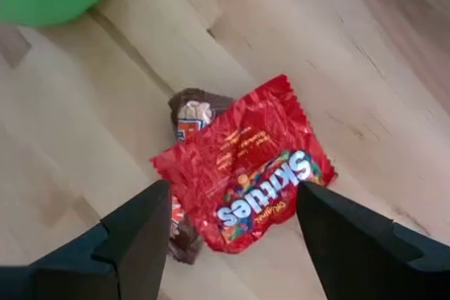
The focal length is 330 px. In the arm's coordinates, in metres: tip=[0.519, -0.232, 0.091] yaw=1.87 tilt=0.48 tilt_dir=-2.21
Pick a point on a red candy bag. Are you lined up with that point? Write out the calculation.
Red candy bag: pixel (236, 169)
Going straight down, the gripper lands at: (271, 180)
Offset right in the picture: about -0.018 m
Offset up in the picture: about 0.007 m
Picture right, in the arm's axes = (cos(yaw), sin(yaw)) = (cos(1.87), sin(1.87)) = (-0.295, 0.956)
Picture up, in the arm's axes = (-sin(yaw), cos(yaw)) = (-0.956, -0.295)
Move = offset right * picture right + offset up * picture up = -0.018 * (-0.295, 0.956) + 0.007 * (-0.956, -0.295) = (-0.001, -0.019) m
Target = tip + move = (0.519, -0.232) + (-0.001, -0.019) = (0.518, -0.251) m
Length of the move = sqrt((-0.001)^2 + (-0.019)^2) = 0.019 m
Lined up (within 0.02 m)? 0.019 < 0.02, so yes
